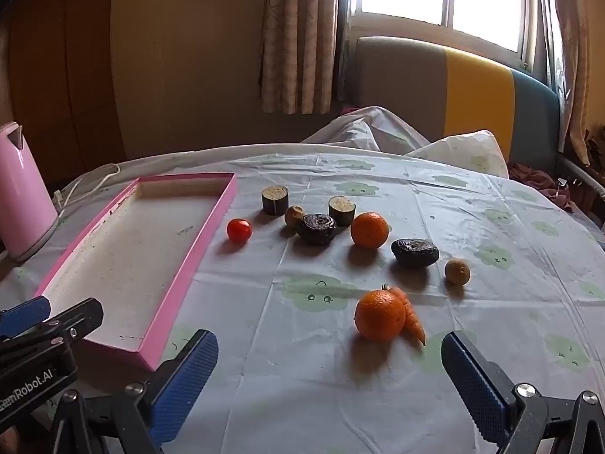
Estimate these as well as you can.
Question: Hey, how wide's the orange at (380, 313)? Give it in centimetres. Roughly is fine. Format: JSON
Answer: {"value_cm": 4}

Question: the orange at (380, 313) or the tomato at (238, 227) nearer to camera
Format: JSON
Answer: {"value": "orange"}

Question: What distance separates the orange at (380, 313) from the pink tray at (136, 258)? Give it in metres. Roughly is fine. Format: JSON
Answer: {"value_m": 0.27}

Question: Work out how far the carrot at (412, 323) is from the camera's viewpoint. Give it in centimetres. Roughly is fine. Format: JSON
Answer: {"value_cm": 20}

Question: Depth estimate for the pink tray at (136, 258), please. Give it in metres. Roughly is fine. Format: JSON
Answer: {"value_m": 0.25}

